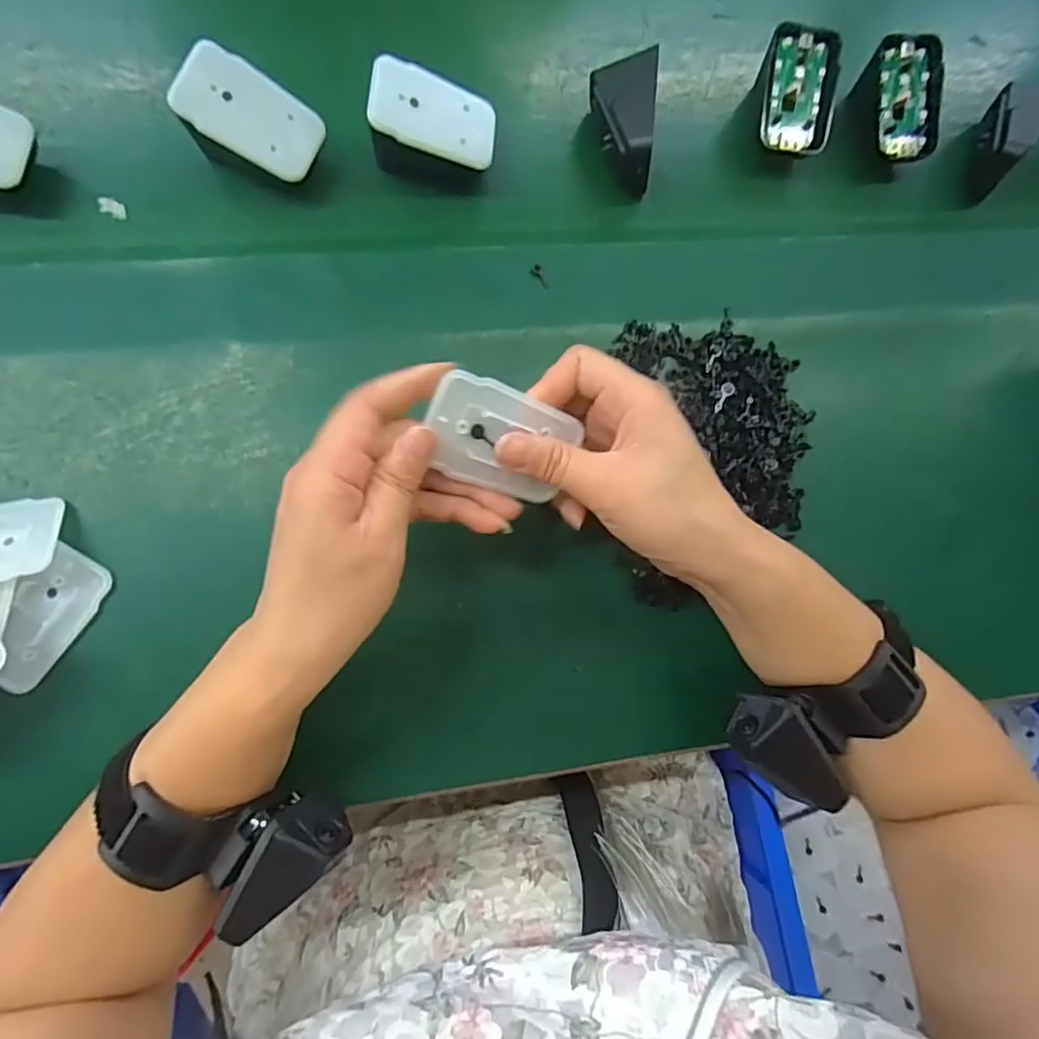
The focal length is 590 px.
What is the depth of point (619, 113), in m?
0.33
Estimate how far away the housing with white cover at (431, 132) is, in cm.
32.7
